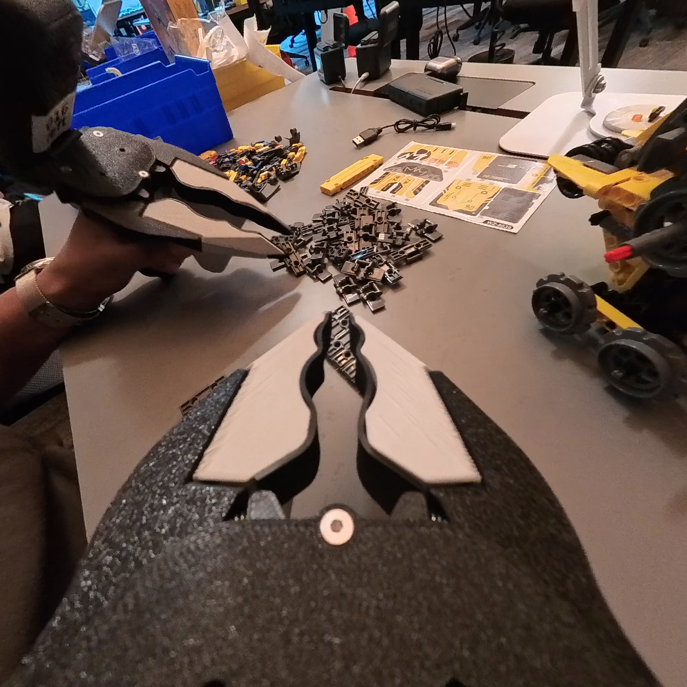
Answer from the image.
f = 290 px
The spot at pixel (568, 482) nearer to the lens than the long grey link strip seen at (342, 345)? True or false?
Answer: true
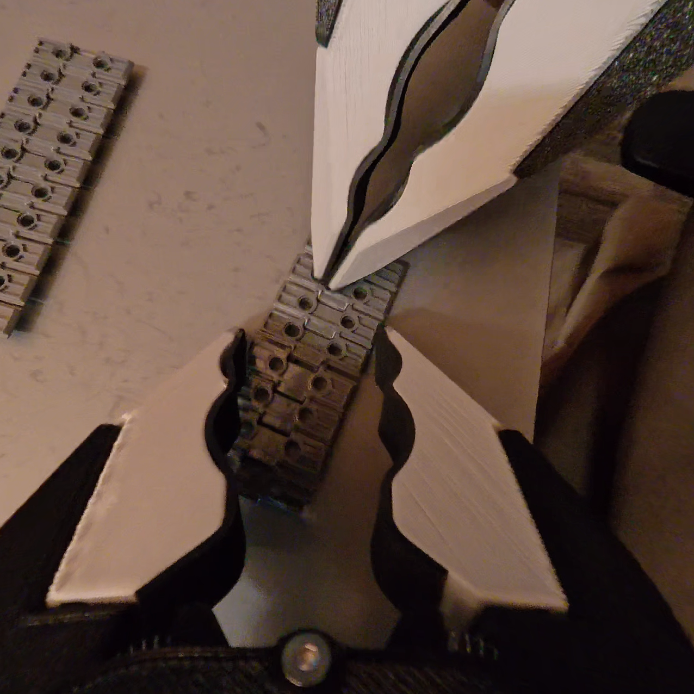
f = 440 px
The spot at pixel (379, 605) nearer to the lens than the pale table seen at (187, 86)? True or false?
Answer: true
